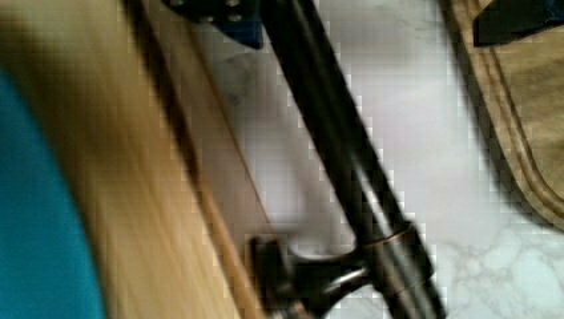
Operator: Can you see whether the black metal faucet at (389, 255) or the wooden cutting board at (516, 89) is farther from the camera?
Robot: The wooden cutting board.
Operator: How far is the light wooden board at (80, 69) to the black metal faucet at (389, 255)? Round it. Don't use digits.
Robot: Eleven centimetres.
